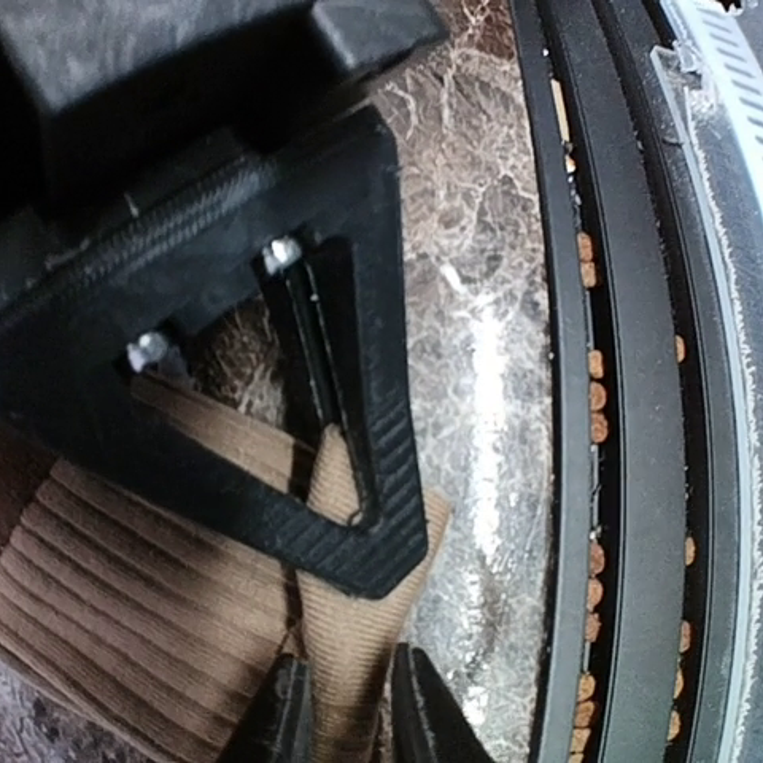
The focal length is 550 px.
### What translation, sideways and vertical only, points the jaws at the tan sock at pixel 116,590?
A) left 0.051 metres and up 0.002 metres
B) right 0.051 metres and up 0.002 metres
A

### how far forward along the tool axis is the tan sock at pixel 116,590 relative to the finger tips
0.016 metres

